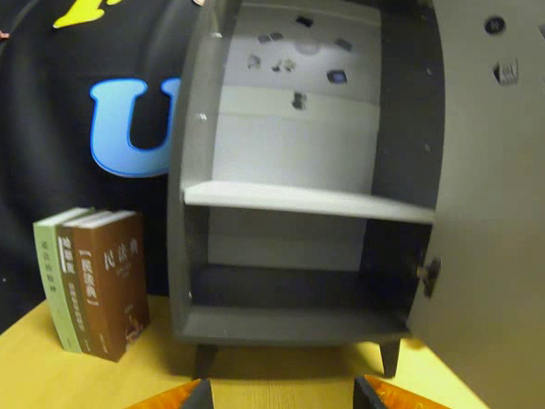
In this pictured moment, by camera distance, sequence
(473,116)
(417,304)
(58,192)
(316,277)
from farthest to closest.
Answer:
(58,192), (316,277), (417,304), (473,116)

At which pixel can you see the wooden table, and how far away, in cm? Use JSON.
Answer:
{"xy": [282, 407], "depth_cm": 33.2}

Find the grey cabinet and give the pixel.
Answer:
[291, 186]

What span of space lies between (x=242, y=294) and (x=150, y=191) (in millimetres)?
441

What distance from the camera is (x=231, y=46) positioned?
1.995ft

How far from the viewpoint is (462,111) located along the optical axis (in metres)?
0.334

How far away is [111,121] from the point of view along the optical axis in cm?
68.6

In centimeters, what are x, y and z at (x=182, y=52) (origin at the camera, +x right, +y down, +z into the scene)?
(-25.0, -49.9, 70.5)

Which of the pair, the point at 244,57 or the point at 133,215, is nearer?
the point at 133,215

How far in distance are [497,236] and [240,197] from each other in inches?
11.82

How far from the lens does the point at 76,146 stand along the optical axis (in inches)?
26.18

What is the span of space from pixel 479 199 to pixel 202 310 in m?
0.417

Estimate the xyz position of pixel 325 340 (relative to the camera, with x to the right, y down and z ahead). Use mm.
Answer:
(70, 202, 346)

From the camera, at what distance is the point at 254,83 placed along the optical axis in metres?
0.623

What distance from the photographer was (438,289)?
1.102 ft

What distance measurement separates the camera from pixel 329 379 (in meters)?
0.402

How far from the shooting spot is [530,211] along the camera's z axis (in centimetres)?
21.1

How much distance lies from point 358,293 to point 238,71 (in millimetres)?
597

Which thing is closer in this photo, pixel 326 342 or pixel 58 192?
pixel 326 342
